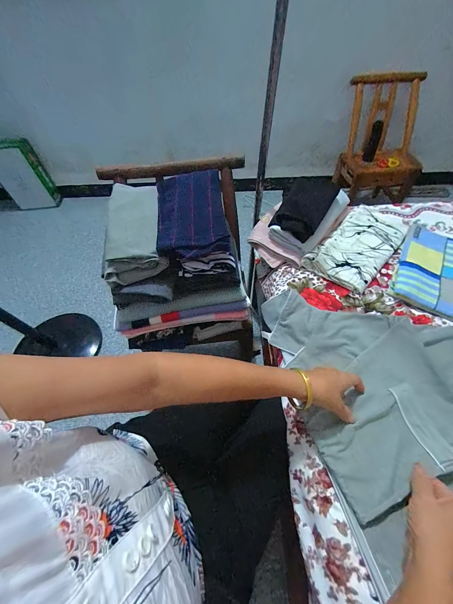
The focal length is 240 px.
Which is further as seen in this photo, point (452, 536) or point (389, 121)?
point (389, 121)

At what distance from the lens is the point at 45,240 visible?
4.746 feet

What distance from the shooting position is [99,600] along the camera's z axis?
0.521 feet

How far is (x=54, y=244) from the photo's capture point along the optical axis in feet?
4.639

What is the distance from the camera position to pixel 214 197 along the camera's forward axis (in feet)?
1.757

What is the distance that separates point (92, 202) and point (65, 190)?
21.3cm

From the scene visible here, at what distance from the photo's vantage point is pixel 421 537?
0.261 meters

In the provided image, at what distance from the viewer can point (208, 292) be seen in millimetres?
570

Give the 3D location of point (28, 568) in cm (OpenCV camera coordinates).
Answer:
(-11.8, 15.9, 14.1)

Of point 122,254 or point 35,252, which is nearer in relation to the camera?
point 122,254

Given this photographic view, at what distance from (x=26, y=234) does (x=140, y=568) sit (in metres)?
1.863

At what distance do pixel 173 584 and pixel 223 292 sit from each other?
46.0cm

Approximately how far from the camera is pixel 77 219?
4.992 feet

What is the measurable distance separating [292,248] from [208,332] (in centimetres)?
32.3

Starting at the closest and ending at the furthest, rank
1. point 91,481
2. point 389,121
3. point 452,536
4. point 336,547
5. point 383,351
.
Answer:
1. point 91,481
2. point 452,536
3. point 336,547
4. point 383,351
5. point 389,121

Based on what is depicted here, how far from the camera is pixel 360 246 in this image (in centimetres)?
59.1

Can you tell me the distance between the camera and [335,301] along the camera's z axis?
0.525 meters

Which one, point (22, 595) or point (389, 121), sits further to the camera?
point (389, 121)

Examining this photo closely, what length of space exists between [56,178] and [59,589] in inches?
73.12

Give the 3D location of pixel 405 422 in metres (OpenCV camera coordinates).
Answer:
(0.279, 0.189, 0.368)

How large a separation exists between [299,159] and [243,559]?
5.866ft

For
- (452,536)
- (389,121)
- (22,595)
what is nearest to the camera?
(22,595)

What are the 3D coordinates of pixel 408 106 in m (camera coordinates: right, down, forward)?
(0.911, -0.981, 1.183)
